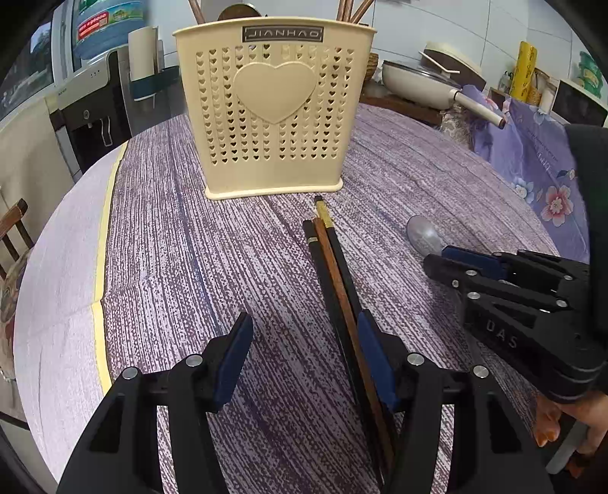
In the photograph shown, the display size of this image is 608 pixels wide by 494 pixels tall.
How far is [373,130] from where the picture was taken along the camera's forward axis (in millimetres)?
343

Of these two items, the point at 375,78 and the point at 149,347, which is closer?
the point at 149,347

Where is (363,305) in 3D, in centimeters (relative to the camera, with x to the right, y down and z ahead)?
(3.7, 3.2, 14.2)

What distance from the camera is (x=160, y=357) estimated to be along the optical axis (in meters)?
0.11

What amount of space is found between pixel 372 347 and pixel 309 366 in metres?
0.05

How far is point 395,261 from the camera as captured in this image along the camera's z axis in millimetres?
166

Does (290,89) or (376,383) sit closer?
(376,383)

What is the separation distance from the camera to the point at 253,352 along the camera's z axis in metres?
0.12

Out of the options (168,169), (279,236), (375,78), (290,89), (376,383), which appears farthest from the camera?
(375,78)

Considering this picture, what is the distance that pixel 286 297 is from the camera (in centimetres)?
14.3

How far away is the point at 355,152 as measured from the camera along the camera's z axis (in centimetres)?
27.4

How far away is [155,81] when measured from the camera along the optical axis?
0.41 meters

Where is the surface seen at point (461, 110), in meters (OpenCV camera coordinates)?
(0.512, -0.471, 0.519)

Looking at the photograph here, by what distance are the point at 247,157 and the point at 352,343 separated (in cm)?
16.1

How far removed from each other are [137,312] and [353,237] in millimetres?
169

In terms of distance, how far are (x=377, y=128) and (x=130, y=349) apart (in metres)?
0.44

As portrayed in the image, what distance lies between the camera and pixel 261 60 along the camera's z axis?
11.1 cm

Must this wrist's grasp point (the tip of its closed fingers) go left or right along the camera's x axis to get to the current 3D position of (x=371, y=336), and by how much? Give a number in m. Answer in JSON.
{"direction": "right", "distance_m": 0.028}

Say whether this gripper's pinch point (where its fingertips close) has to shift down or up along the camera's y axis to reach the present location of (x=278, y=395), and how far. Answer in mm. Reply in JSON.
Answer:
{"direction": "down", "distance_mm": 38}

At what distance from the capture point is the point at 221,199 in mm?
199

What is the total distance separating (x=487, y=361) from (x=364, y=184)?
19.8 cm

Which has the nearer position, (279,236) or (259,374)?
(259,374)

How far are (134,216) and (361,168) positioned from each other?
249mm

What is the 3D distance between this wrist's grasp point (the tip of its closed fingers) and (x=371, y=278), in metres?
0.06

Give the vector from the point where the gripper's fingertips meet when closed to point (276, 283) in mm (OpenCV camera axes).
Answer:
(-18, -16, 18)

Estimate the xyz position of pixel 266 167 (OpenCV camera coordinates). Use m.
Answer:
(-0.033, -0.074, 0.185)

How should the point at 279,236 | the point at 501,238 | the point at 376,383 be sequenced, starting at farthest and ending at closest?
the point at 501,238 > the point at 279,236 > the point at 376,383
